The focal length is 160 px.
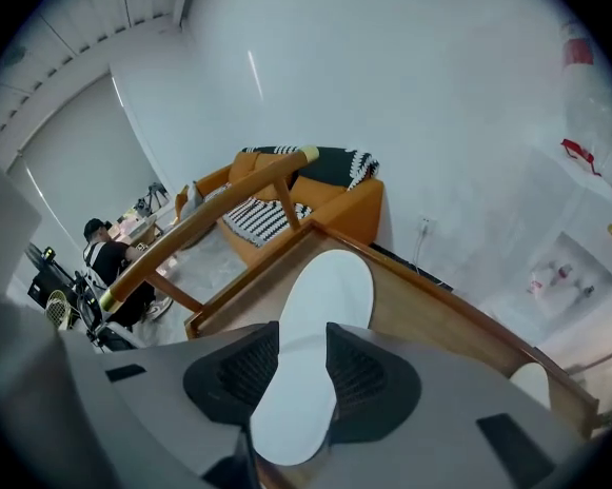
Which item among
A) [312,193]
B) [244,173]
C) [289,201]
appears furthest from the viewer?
[244,173]

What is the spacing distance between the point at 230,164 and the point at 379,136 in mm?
1613

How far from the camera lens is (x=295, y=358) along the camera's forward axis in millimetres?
155

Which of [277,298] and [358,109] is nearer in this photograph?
[277,298]

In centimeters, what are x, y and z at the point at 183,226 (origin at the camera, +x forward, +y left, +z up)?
(16.9, 15.3, 2.4)

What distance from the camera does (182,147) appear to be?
159.3 centimetres

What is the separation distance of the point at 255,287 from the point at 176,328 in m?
1.344

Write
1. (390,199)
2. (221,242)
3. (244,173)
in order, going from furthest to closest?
(221,242)
(244,173)
(390,199)

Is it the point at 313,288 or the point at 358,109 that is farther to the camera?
the point at 358,109

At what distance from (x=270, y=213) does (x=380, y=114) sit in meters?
0.750

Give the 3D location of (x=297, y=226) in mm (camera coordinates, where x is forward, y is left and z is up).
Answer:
(297, 16, 35)

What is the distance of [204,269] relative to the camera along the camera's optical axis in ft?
4.364

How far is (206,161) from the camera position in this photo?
6.159ft

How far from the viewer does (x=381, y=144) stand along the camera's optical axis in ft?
1.918

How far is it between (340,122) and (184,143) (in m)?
2.136

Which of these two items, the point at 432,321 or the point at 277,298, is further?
the point at 277,298

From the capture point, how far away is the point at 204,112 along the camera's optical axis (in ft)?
5.010

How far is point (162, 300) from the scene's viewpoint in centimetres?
115.8

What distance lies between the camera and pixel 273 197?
3.240 feet

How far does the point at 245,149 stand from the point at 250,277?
1771 millimetres

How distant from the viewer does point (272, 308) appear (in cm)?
21.6

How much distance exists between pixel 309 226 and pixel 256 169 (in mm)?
1139

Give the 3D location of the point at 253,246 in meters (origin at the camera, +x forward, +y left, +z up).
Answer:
(0.769, 0.263, -0.008)
